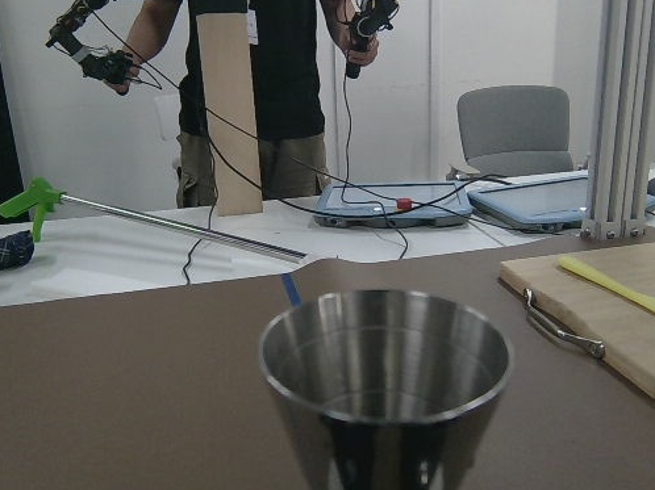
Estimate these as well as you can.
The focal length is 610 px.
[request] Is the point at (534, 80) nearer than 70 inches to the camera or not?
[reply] No
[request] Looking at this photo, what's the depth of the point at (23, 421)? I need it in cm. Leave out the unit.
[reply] 43.7
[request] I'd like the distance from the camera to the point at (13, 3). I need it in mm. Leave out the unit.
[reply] 2232
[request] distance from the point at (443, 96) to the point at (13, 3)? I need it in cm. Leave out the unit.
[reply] 173.9
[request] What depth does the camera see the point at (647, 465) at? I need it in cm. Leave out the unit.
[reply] 36.5
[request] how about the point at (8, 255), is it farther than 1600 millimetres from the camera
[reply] No
